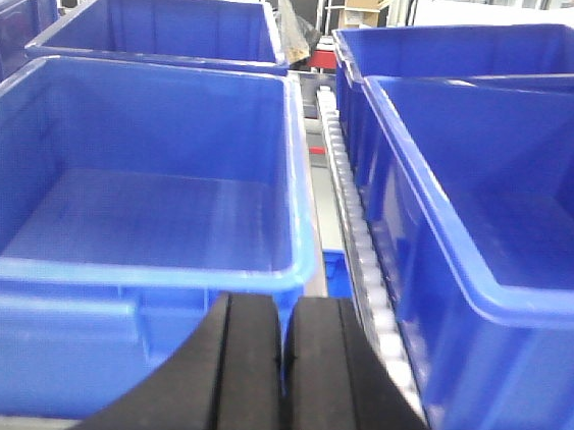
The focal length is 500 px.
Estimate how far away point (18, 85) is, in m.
0.560
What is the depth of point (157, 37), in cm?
109.3
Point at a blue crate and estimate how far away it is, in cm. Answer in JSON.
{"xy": [201, 33], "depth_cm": 110.2}
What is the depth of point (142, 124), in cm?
68.3
